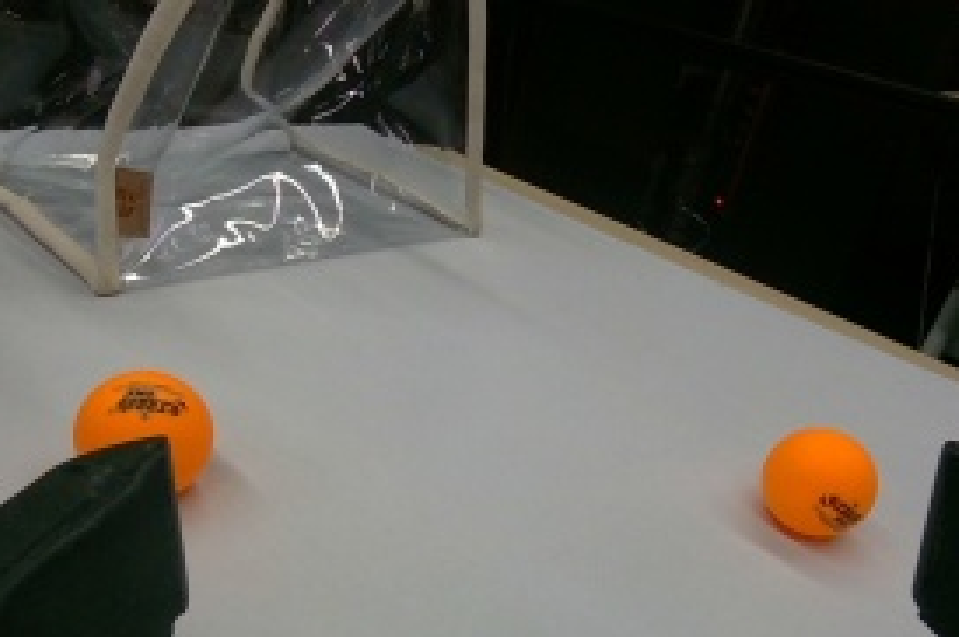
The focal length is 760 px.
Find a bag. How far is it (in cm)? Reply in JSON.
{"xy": [271, 173], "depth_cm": 54.4}
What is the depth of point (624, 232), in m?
0.64
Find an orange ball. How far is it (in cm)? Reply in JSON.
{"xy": [145, 404], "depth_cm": 21.9}
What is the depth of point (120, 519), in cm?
6.9
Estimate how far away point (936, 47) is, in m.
1.25
